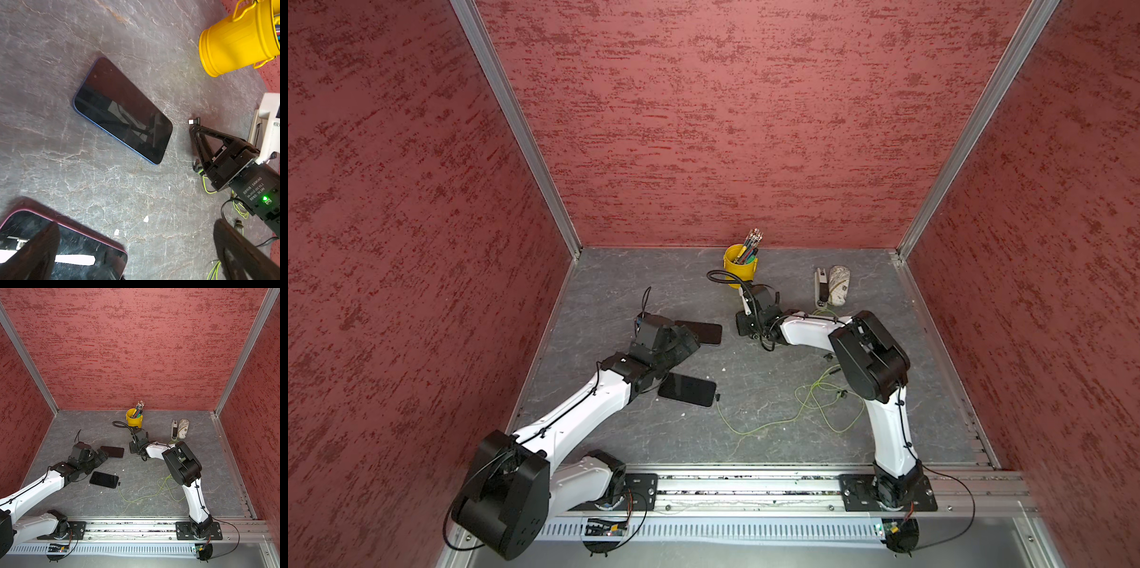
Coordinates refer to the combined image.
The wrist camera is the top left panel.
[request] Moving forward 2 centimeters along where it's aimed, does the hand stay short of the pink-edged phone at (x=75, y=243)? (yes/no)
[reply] yes
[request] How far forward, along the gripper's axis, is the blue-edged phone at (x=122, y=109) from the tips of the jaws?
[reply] 13.0 centimeters more.
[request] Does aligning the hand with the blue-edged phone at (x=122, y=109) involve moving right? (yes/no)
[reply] no
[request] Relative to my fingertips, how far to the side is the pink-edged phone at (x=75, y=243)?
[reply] Best guess: 6.4 centimeters to the left.
